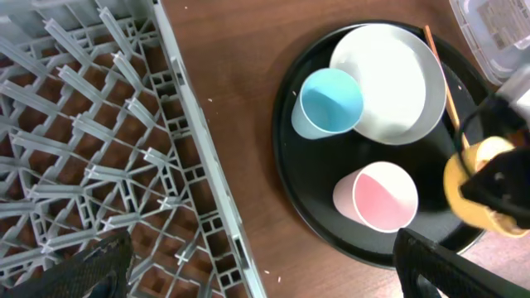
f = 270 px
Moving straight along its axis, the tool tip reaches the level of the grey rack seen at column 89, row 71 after 0.287m.
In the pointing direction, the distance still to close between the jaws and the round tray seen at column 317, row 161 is 0.262m.
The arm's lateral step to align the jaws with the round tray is 0.073m right.
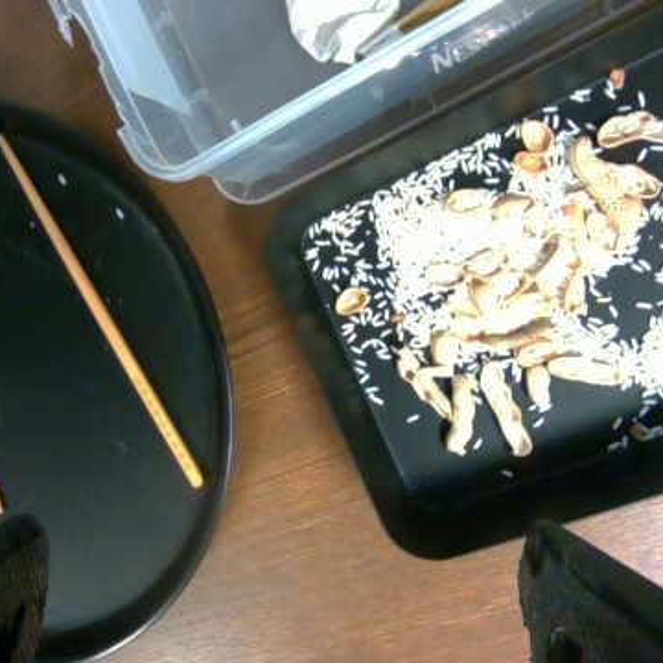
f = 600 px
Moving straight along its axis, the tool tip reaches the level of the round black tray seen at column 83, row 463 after 0.231m.
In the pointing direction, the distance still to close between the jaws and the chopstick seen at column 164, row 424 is 0.222m.
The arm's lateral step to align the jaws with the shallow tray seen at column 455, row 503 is 0.091m right.
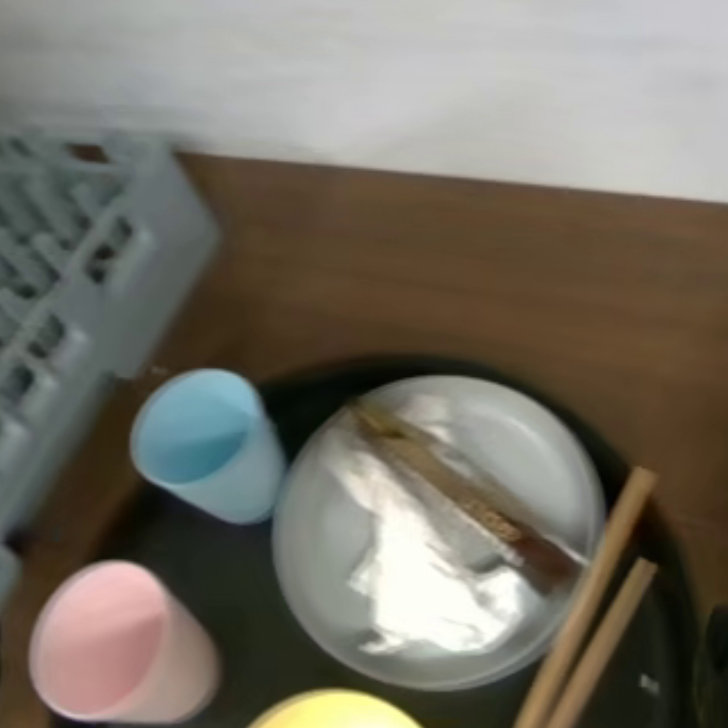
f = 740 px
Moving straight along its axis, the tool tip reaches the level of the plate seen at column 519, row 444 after 0.314m.
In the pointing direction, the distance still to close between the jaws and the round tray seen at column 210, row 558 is 0.306m.
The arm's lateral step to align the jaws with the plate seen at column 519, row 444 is 0.103m right.
